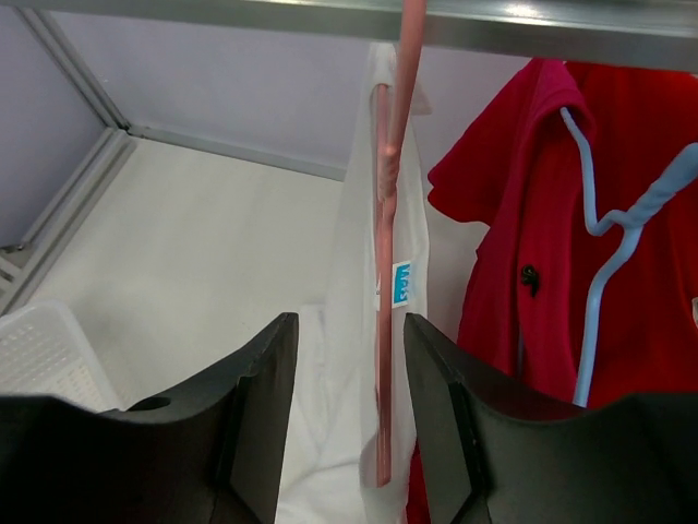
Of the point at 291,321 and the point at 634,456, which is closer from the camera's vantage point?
the point at 634,456

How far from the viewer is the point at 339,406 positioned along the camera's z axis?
0.53 meters

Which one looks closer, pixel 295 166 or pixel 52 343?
pixel 52 343

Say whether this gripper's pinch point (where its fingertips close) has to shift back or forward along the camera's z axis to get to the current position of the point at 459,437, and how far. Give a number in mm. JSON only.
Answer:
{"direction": "back", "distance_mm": 77}

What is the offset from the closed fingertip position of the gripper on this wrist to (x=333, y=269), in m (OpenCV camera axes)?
(-0.027, -0.016, 0.469)

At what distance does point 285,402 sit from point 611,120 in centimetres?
25.6

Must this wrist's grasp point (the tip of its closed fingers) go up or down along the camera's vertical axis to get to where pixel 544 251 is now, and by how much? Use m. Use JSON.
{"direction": "up", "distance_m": 0.027}

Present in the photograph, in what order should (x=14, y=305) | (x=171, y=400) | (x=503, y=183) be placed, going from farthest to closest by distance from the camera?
(x=14, y=305) > (x=503, y=183) > (x=171, y=400)

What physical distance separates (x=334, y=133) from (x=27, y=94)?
469 millimetres

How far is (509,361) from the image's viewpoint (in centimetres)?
21.7

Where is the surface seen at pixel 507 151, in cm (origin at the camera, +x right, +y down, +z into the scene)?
(14.0, -10.5, 38.6)

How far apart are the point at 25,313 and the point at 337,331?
0.38 metres

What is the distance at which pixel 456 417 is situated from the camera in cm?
7.4

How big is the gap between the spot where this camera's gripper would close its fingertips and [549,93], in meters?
0.18

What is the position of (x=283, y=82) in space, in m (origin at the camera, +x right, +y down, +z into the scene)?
(-0.099, -0.258, 0.596)

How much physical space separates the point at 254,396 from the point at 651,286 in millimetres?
247

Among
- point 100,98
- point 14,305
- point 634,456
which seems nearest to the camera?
point 634,456

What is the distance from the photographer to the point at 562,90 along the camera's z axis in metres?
0.22

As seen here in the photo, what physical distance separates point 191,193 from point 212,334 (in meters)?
0.26

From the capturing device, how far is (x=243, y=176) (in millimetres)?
719

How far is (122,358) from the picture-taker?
1.901ft

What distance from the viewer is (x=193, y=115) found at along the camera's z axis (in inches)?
28.43

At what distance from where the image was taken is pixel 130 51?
63.8 centimetres

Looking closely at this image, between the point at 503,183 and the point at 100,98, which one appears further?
the point at 100,98

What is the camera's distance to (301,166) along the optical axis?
0.72m

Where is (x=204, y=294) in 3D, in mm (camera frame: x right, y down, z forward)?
(-216, 40, 618)

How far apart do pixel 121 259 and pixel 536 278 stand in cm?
63.3
